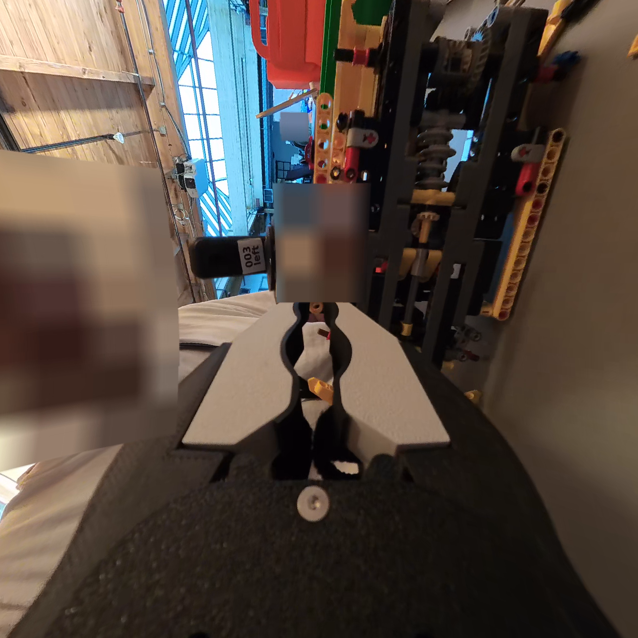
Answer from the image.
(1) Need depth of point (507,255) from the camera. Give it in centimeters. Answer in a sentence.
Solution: Looking through the camera, point (507,255) is about 16.3 centimeters away.
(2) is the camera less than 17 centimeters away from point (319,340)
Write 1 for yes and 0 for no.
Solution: 0
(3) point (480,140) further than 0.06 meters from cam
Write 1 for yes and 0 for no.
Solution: 1
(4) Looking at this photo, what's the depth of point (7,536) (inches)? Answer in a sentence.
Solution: From the lens, point (7,536) is about 9.6 inches away.
